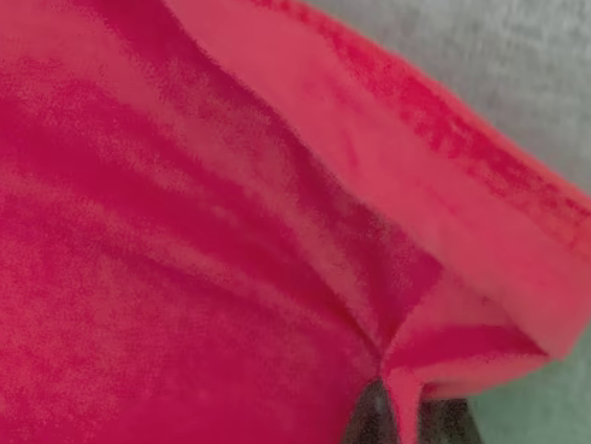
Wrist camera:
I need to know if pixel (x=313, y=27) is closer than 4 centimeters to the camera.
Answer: No.
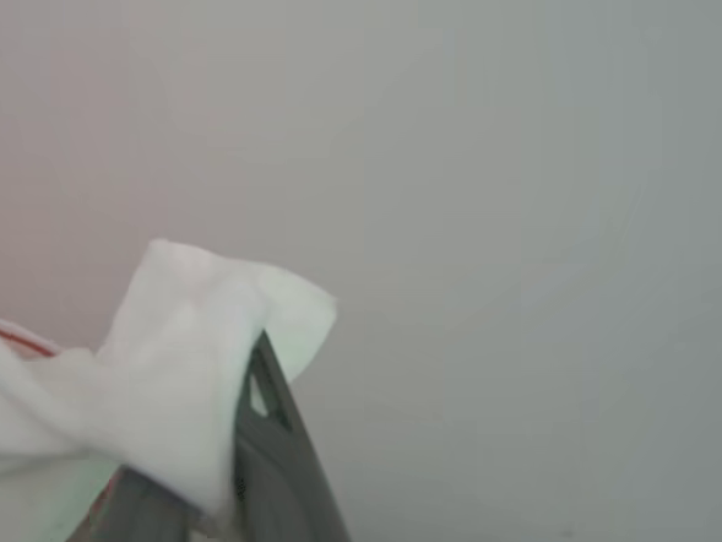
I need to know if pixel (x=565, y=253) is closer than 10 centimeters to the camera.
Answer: No.
